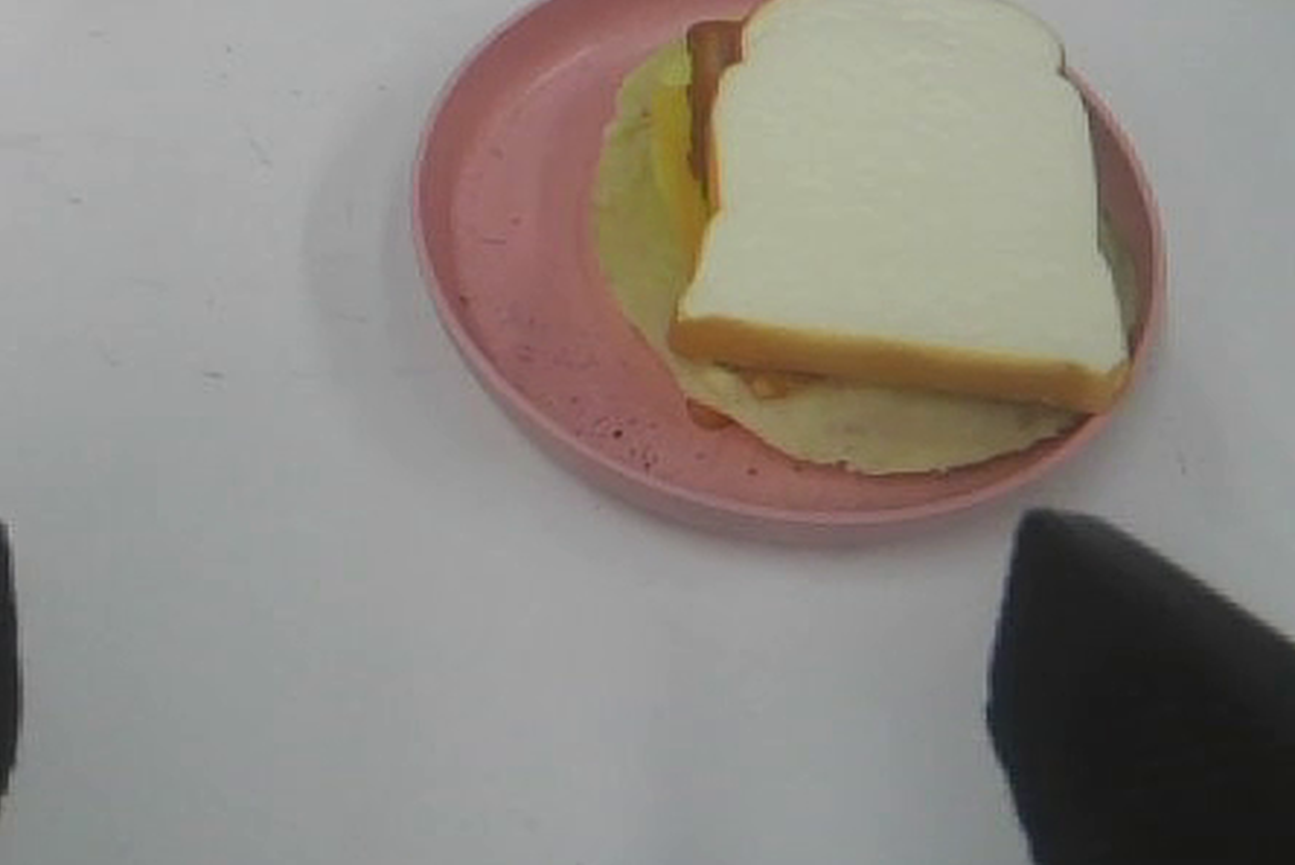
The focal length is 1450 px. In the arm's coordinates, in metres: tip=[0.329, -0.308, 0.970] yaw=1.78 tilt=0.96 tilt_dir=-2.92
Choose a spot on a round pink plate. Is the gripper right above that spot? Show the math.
Round pink plate: pixel (522, 225)
Where the gripper would land: below the picture
Offset right in the picture ≈ 0.007 m
Offset up in the picture ≈ 0.210 m
Picture right, in the arm's axes = (cos(yaw), sin(yaw)) = (cos(1.78), sin(1.78)) = (-0.208, 0.978)
Picture up, in the arm's axes = (-sin(yaw), cos(yaw)) = (-0.978, -0.208)
Move = offset right * picture right + offset up * picture up = 0.007 * (-0.208, 0.978) + 0.210 * (-0.978, -0.208) = (-0.207, -0.037) m
New position = tip + move = (0.329, -0.308) + (-0.207, -0.037) = (0.122, -0.345) m
Length of the move = sqrt((-0.207)^2 + (-0.037)^2) = 0.210 m
Lined up (within 0.02 m)? 0.210 >= 0.02, so no
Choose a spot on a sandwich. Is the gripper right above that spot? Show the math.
Sandwich: pixel (900, 214)
Where the gripper would land: below the picture
Offset right in the picture ≈ 0.105 m
Offset up in the picture ≈ 0.178 m
Picture right, in the arm's axes = (cos(yaw), sin(yaw)) = (cos(1.78), sin(1.78)) = (-0.208, 0.978)
Picture up, in the arm's axes = (-sin(yaw), cos(yaw)) = (-0.978, -0.208)
Move = offset right * picture right + offset up * picture up = 0.105 * (-0.208, 0.978) + 0.178 * (-0.978, -0.208) = (-0.196, 0.066) m
New position = tip + move = (0.329, -0.308) + (-0.196, 0.066) = (0.133, -0.242) m
Length of the move = sqrt((-0.196)^2 + 0.066^2) = 0.207 m
Lined up (within 0.02 m)? 0.207 >= 0.02, so no
